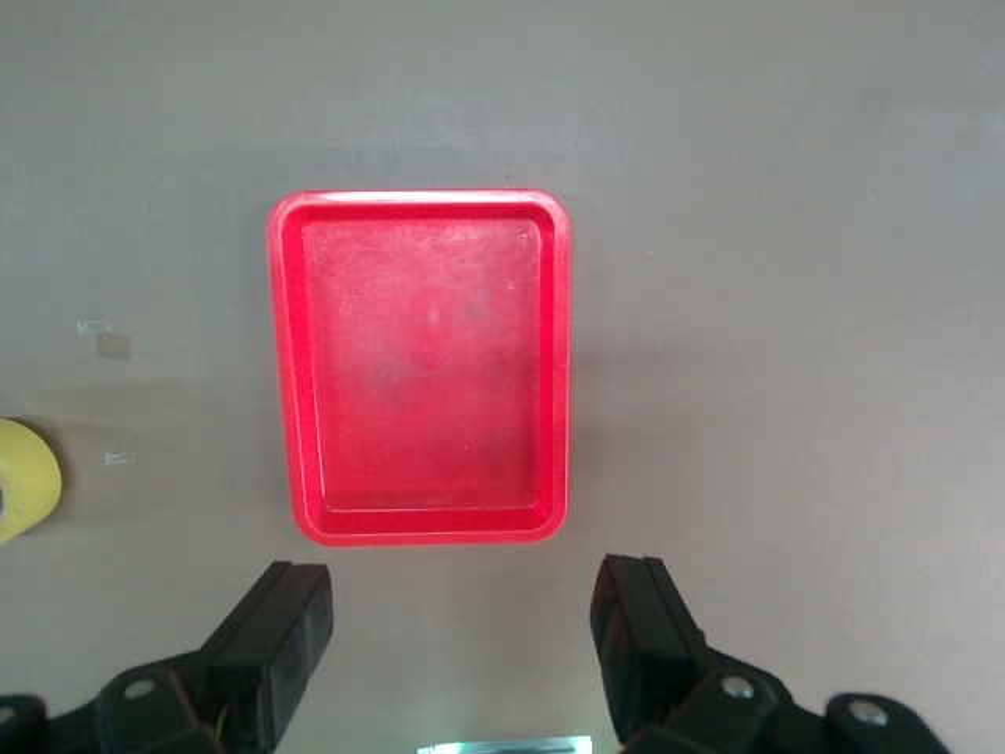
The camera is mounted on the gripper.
| width across the red tray | 26 cm |
| true distance the red tray near (420, 302) to the roll near (29, 470) | 39 cm |
| the roll depth from viewpoint | 55 cm |
